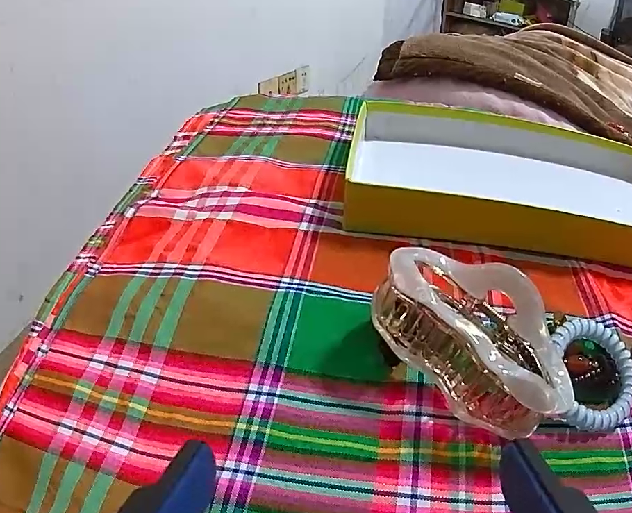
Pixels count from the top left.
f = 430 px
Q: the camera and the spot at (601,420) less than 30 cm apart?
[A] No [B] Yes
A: [B] Yes
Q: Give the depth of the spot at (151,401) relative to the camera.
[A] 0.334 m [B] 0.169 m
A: [B] 0.169 m
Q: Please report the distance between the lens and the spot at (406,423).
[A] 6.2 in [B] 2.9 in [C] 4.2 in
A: [A] 6.2 in
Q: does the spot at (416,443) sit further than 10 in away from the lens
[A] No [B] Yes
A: [A] No
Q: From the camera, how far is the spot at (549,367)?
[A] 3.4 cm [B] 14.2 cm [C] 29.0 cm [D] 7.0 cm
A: [B] 14.2 cm
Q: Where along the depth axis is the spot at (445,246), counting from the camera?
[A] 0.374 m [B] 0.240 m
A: [B] 0.240 m
